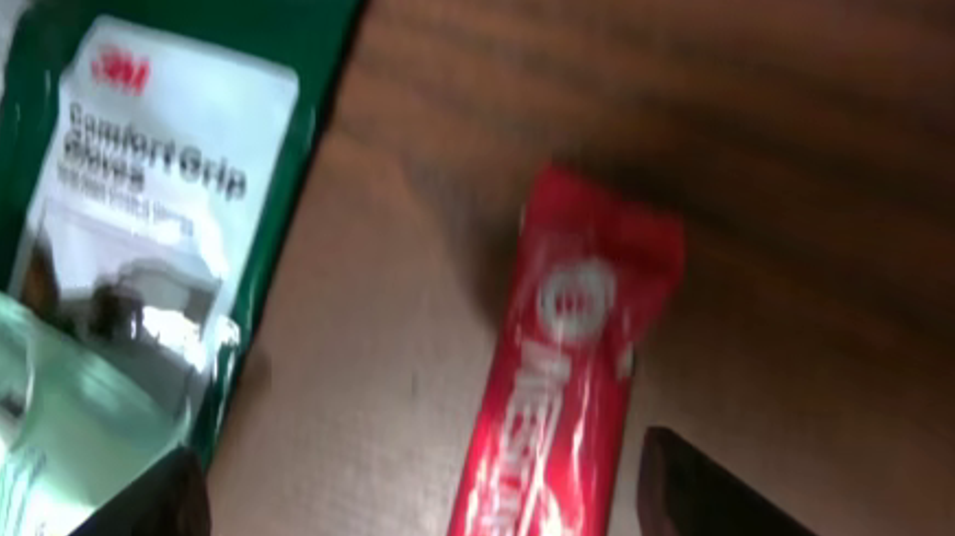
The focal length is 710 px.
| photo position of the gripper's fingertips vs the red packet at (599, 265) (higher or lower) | Lower |
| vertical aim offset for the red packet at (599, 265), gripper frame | Up by 1.4 cm |
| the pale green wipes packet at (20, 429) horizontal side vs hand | Left |
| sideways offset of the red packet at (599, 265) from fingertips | Right by 3.5 cm |
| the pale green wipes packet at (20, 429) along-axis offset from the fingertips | 4.2 cm |
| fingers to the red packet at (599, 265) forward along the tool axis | 4.3 cm |
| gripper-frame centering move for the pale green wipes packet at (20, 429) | Left by 7.8 cm; down by 2.3 cm |
